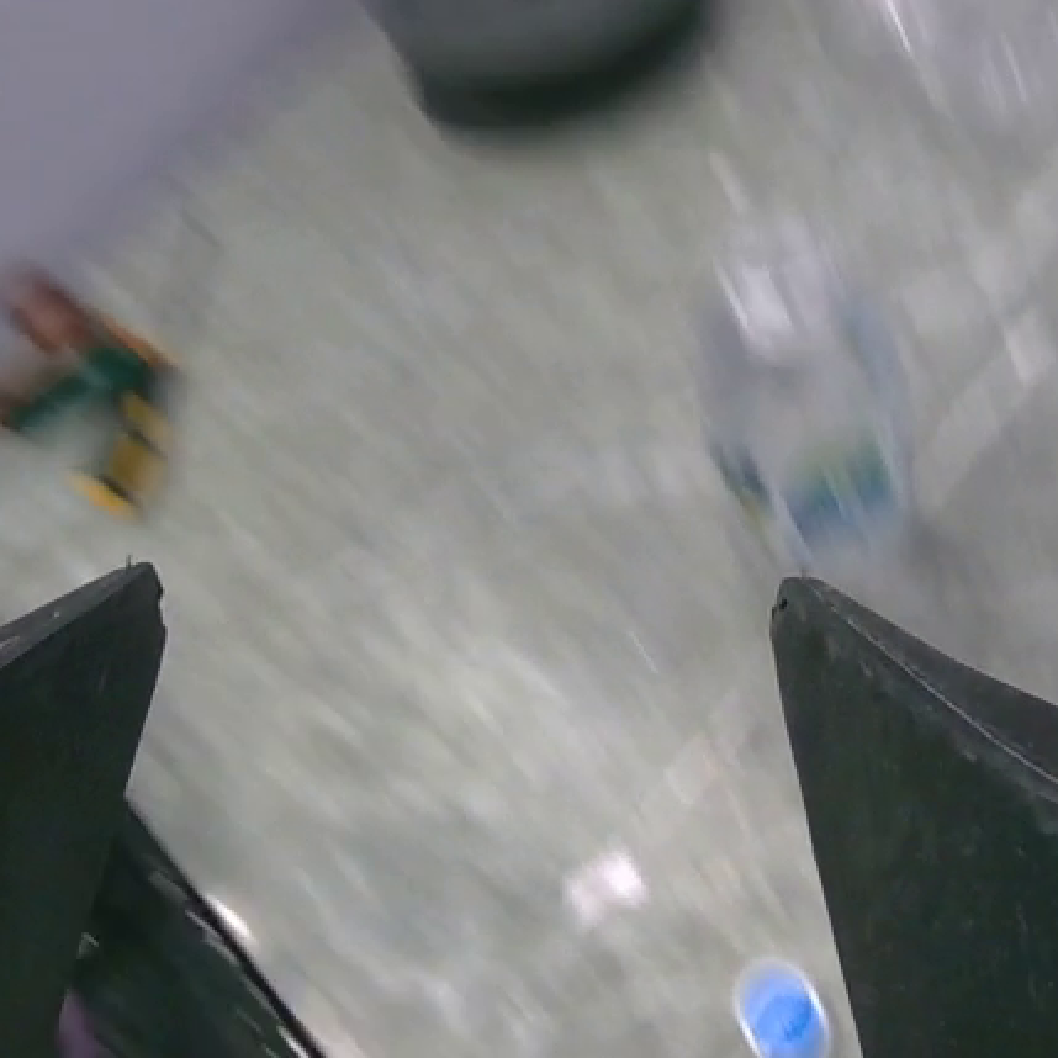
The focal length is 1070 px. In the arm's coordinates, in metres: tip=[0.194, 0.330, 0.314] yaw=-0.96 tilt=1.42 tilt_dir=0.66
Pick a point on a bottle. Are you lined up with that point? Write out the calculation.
Bottle: at (800, 348)
Where the gripper would land if it went straight down: (748, 916)
Error right in the image ≈ 0.051 m
Error up in the image ≈ 0.128 m
Image right, in the arm's axes = (cos(yaw), sin(yaw)) = (cos(-0.96), sin(-0.96)) = (0.574, -0.819)
Image up, in the arm's axes = (-sin(yaw), cos(yaw)) = (0.819, 0.574)
Move = error right × image right + error up × image up = 0.051 × (0.574, -0.819) + 0.128 × (0.819, 0.574) = (0.134, 0.032) m
Goal = tip + move = (0.194, 0.330) + (0.134, 0.032) = (0.328, 0.362) m
Distance to move = √(0.134² + 0.032²) = 0.138 m
Lined up (within 0.02 m)? 0.138 ≥ 0.02, so no
